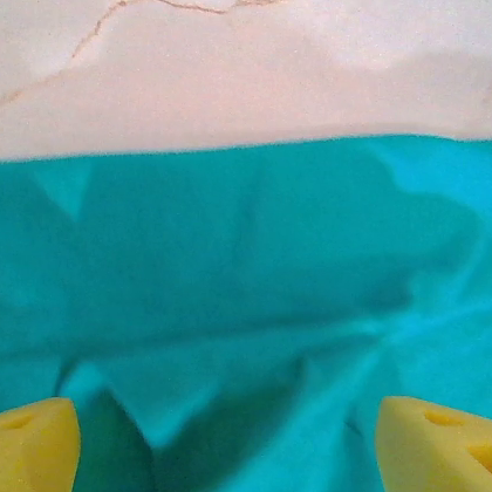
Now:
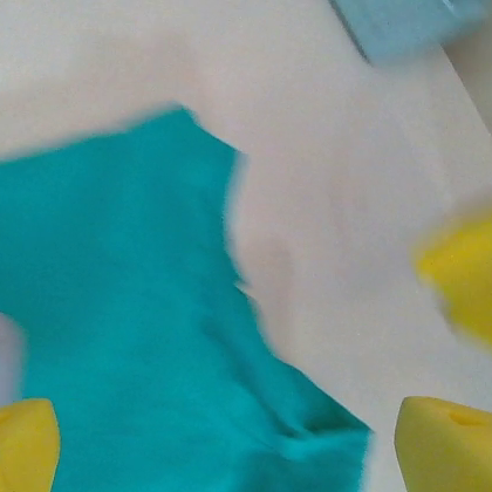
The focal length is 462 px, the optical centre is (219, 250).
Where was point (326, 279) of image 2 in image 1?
out of view
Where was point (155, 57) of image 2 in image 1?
out of view
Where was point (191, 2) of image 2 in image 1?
out of view
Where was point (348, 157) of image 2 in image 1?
out of view
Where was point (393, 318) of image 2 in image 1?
out of view
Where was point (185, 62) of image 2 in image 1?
out of view
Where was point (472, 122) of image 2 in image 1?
out of view
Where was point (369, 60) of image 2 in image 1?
out of view
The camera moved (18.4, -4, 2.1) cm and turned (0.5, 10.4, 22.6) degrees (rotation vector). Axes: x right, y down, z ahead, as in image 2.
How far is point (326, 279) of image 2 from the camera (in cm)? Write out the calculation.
In image 1: out of view, so can't triangulate
Estimated depth ~ 32.0 cm
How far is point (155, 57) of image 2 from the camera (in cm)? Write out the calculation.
In image 1: out of view, so can't triangulate
Estimated depth ~ 29.9 cm
